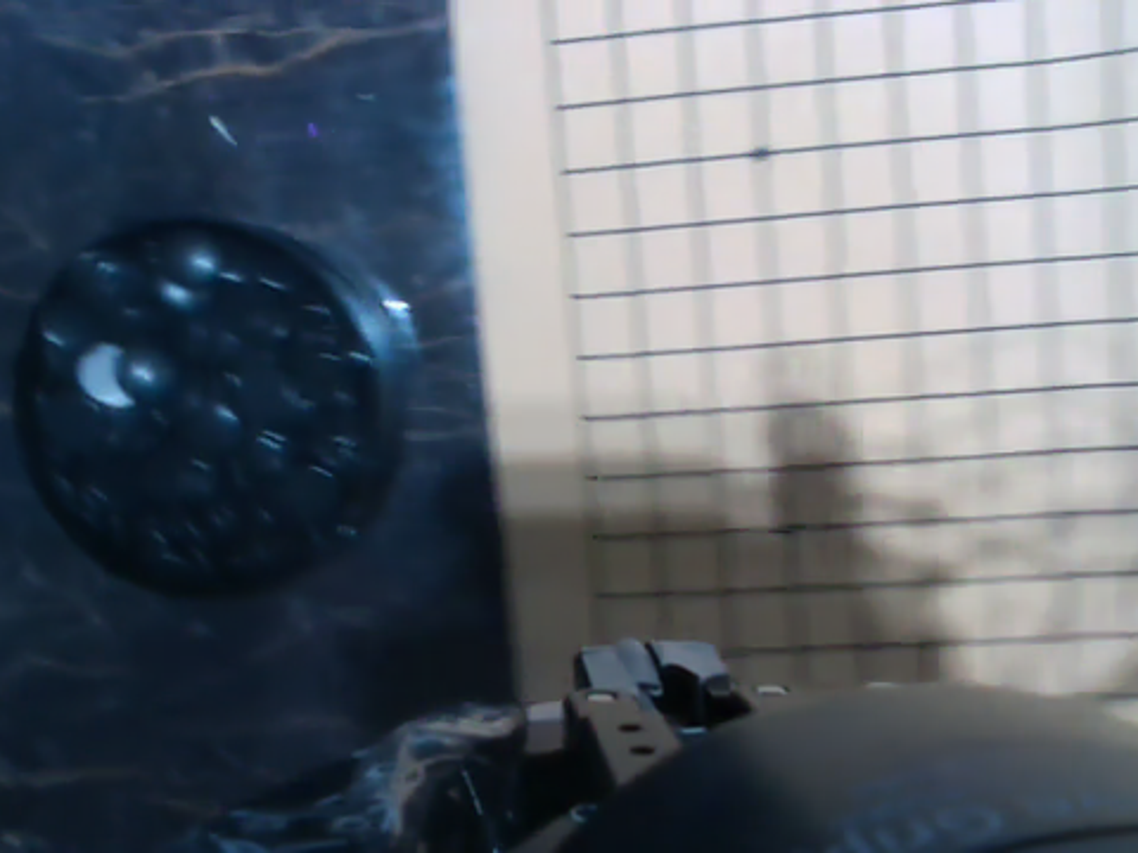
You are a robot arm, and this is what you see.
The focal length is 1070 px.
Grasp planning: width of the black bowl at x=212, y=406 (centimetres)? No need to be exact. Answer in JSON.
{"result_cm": 13}
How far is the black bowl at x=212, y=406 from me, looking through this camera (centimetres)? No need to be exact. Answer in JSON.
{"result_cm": 37}
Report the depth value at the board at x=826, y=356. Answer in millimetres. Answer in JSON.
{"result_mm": 390}
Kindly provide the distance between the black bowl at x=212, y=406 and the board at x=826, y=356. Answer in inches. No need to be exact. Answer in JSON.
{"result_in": 9}
